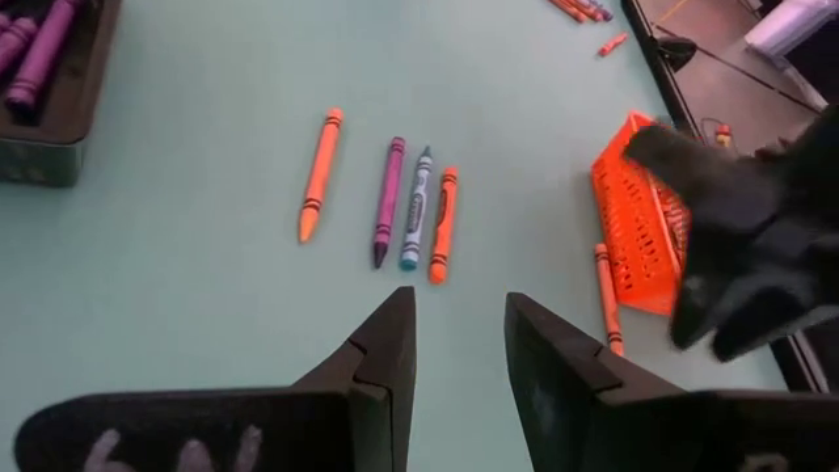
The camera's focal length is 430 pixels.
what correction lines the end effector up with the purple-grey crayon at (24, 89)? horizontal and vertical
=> left 18.2 cm, then up 5.1 cm
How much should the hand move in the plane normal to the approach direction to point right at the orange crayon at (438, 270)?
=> left 0.5 cm, then down 4.6 cm
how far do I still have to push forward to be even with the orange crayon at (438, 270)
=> 12.1 cm
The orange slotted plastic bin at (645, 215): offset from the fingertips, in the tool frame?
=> right 14.3 cm, then down 3.5 cm, then forward 18.9 cm
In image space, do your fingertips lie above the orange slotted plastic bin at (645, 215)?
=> no
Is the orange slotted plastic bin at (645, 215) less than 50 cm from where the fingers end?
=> yes
